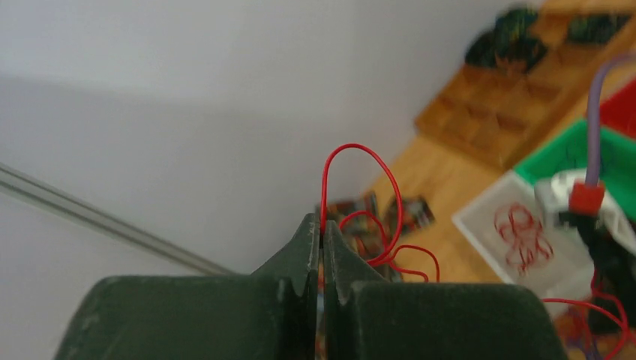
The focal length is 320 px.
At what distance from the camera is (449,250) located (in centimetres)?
59.2

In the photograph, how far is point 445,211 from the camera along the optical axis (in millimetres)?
643

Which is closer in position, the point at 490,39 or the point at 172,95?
the point at 172,95

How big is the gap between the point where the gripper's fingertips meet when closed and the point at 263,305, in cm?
11.7

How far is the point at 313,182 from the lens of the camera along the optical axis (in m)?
0.770

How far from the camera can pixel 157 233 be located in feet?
2.262

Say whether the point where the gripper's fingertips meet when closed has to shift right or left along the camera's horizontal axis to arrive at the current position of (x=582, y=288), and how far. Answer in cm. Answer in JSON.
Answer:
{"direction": "right", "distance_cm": 32.8}

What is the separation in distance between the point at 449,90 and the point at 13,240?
937 millimetres

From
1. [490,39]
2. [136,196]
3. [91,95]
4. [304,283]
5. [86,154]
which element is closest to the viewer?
[304,283]

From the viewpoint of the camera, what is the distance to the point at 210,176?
67.5 centimetres

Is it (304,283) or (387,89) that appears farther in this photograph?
(387,89)

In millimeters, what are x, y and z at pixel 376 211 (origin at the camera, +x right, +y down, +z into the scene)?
(122, 66, 758)

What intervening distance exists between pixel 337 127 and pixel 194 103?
30.0cm

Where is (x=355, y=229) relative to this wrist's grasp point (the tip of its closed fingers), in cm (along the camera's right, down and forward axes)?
(7.1, 8.4, 58.0)

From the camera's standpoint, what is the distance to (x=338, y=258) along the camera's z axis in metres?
0.094

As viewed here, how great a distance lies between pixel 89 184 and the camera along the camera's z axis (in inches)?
23.47

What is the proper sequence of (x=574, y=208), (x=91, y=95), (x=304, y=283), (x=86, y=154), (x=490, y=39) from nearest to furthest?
(x=304, y=283) < (x=574, y=208) < (x=91, y=95) < (x=86, y=154) < (x=490, y=39)

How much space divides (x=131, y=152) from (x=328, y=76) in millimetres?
408

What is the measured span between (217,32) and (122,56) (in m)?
0.160

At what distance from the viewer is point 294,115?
680mm

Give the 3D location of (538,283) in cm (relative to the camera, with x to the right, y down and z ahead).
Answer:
(31.4, 14.6, 46.9)

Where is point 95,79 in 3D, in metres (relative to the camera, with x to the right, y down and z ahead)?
(-0.377, -0.171, 0.529)

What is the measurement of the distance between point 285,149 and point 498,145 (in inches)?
17.07

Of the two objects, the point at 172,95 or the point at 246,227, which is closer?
the point at 172,95

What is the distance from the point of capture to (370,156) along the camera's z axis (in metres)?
0.794

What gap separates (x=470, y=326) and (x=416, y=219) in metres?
0.661

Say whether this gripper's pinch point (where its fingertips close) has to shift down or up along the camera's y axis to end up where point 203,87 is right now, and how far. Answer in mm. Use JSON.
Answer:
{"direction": "up", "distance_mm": 195}
